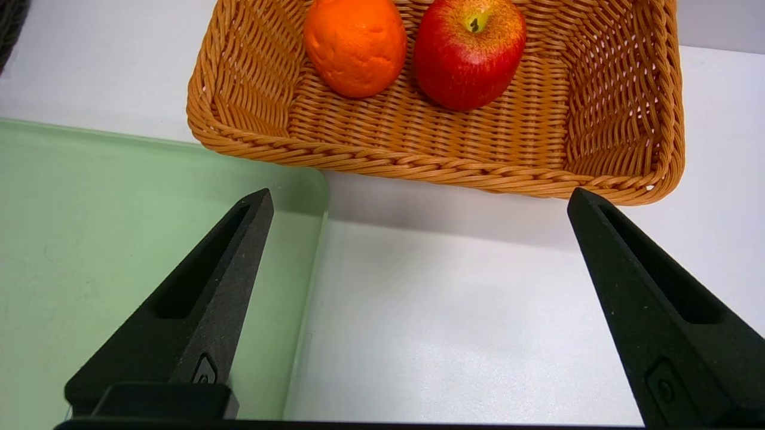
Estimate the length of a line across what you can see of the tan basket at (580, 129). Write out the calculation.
Physical size ≈ 29.3 cm
Edge pixels: (187, 102), (681, 102)
Size in pixels = 681 - 187 = 494 px
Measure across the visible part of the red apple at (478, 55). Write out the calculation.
Physical size ≈ 7.3 cm
Edge pixels: (413, 55), (521, 55)
Size in pixels = 521 - 413 = 108 px
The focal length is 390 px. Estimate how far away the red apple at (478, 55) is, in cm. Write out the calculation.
Distance = focal length * physical size / size in pixels = 390 * 7.3 / 108 = 26.4 cm
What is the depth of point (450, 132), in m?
0.311
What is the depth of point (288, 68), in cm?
31.4
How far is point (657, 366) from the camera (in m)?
0.082
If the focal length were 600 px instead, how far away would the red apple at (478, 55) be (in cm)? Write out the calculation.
Distance = focal length * physical size / size in pixels = 600 * 7.3 / 108 = 40.6 cm
